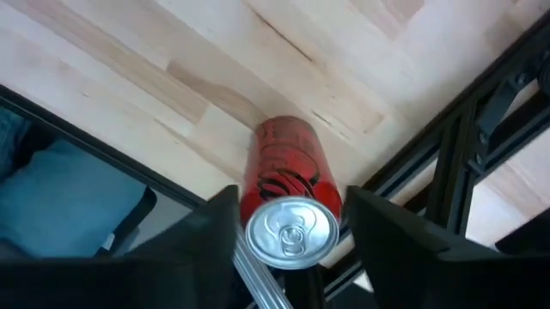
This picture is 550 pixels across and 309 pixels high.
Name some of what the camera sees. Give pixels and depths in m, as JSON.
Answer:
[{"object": "red can", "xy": [288, 202], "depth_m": 0.152}]

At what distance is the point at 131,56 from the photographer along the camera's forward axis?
9.26 inches

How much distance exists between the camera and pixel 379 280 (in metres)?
0.082

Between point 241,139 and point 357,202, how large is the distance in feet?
0.622

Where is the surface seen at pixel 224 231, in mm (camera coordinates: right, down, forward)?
(-14, 23, 81)

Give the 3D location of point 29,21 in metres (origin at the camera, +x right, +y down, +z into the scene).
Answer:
(-0.196, -0.105, 0.223)

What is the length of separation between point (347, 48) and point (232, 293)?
1.084 ft

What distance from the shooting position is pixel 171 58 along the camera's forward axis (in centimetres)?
23.6

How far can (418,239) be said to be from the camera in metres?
0.064

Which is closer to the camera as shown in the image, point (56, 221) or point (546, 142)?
point (546, 142)

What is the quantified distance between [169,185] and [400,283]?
0.268 meters

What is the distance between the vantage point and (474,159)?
0.682ft

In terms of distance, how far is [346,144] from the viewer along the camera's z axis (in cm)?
27.4

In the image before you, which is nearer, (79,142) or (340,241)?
(79,142)

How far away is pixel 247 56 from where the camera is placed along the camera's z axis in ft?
0.773

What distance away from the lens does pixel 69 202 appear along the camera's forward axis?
512 mm

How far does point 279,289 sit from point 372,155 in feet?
0.528

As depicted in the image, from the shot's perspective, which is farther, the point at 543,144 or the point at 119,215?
the point at 119,215
